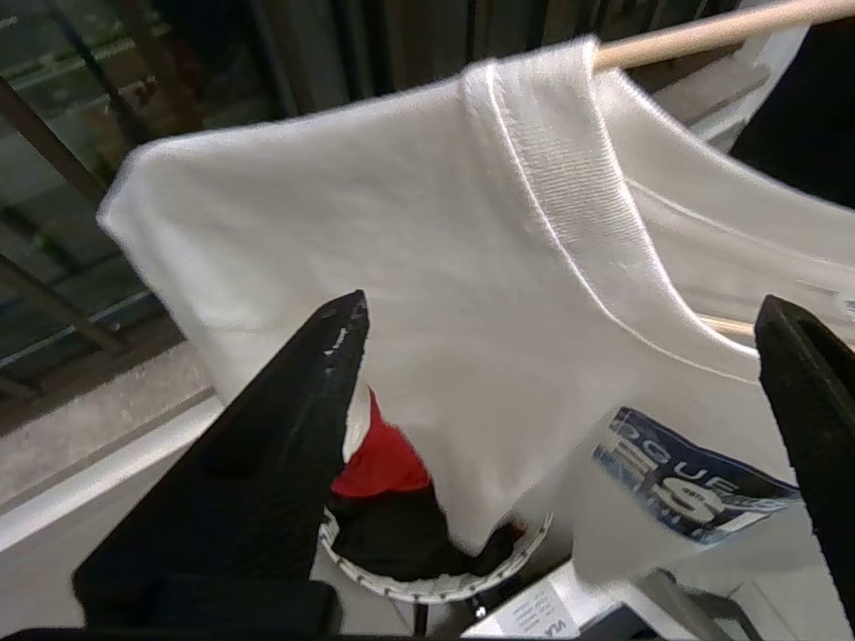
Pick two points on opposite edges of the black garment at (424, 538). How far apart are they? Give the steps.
Physical size ≈ 12.6 cm
Endpoints: (421, 489), (428, 579)
Apparent size = sqrt((428 - 421)^2 + (579 - 489)^2) = 90 px
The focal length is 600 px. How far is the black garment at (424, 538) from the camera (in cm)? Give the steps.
Depth = focal length * physical size / apparent size = 600 * 12.6 / 90 = 84.0 cm
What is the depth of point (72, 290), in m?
0.826
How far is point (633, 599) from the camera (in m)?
0.889
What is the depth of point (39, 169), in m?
0.659
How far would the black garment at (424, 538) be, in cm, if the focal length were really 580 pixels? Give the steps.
Depth = focal length * physical size / apparent size = 580 * 12.6 / 90 = 81.2 cm
